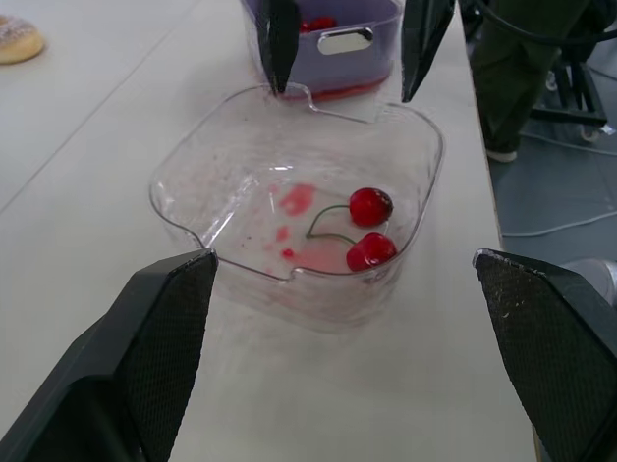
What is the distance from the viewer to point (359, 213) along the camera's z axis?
274 mm

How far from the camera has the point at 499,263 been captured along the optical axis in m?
0.091

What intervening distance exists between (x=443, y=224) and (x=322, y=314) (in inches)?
4.42

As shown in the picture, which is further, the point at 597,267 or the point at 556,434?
the point at 597,267

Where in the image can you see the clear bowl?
[232,189]

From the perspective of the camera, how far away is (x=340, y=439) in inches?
7.26

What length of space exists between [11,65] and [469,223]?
0.553 meters

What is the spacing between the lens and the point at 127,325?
0.062 m

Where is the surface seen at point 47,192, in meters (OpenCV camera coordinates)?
(-0.214, -0.031, 0.315)

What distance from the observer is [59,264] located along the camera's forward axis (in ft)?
0.867

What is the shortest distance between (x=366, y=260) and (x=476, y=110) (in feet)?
0.727

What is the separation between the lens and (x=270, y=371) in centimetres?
21.1

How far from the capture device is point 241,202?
0.972 feet

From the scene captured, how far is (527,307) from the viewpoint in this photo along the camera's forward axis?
7.8 cm

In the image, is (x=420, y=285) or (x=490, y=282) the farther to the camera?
(x=420, y=285)

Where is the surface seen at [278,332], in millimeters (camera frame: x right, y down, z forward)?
(-18, 59, 226)

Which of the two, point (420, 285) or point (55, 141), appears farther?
point (55, 141)
